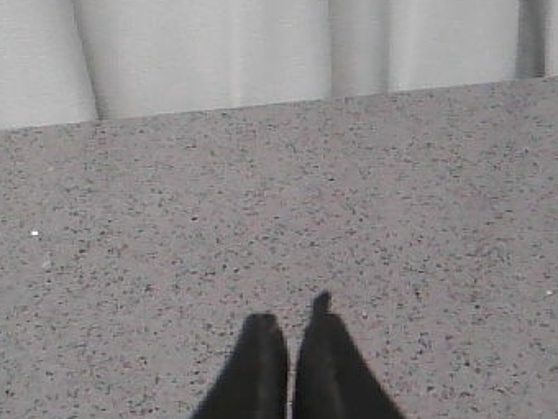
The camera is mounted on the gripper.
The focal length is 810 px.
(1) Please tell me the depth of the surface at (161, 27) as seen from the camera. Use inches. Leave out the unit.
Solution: 20.6
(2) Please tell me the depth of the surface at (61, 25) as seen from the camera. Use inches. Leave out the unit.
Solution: 19.5
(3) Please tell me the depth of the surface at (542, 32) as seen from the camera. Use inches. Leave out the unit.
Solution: 22.1
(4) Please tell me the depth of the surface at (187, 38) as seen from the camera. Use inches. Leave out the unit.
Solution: 20.7
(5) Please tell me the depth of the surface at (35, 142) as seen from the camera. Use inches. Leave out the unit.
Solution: 20.2
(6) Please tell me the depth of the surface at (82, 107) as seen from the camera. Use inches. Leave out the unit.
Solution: 20.8
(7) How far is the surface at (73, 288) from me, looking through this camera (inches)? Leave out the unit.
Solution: 16.3
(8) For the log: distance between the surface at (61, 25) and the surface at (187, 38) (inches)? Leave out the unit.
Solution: 3.2
